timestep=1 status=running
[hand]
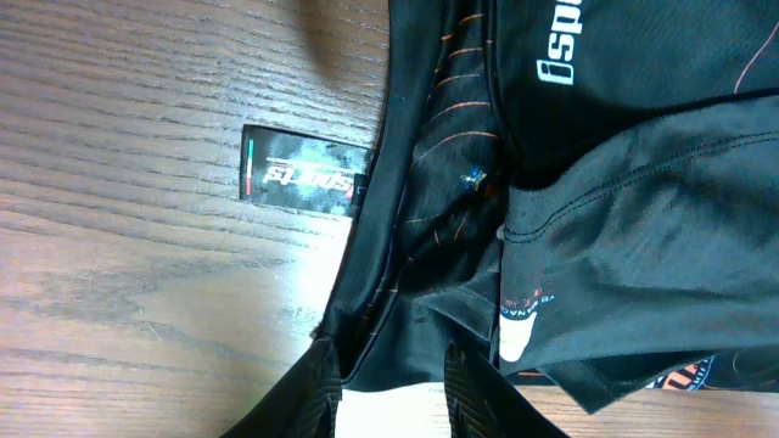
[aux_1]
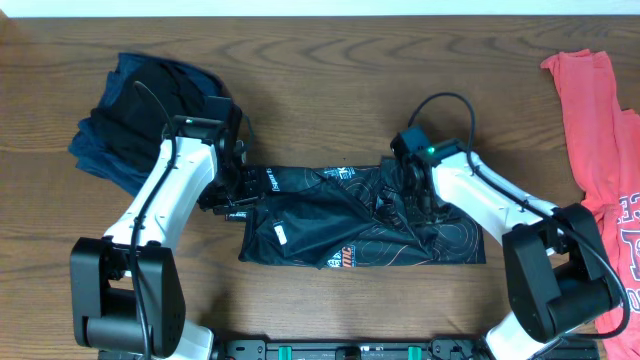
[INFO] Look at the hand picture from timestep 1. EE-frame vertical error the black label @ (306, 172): Up: 2.3 centimetres
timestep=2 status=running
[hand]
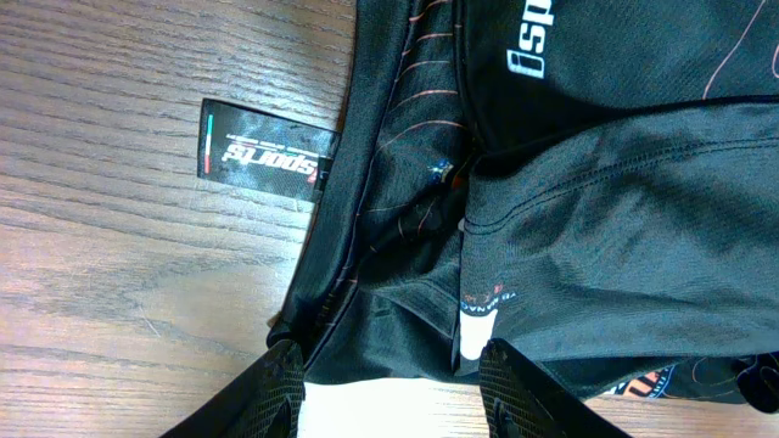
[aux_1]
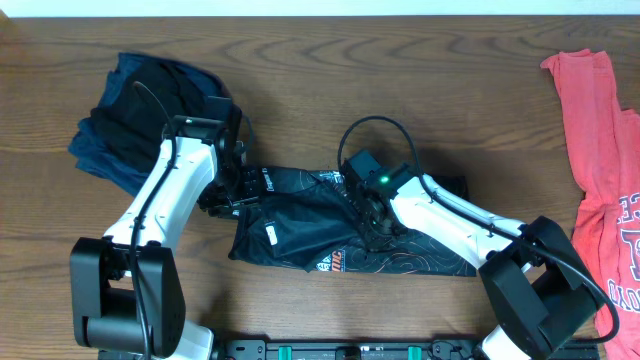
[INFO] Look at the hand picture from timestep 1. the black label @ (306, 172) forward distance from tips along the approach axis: 7.0 centimetres
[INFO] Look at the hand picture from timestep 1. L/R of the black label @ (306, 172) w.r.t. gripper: Left
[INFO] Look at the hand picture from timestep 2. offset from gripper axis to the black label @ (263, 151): Left: 4.6 centimetres, up: 3.2 centimetres
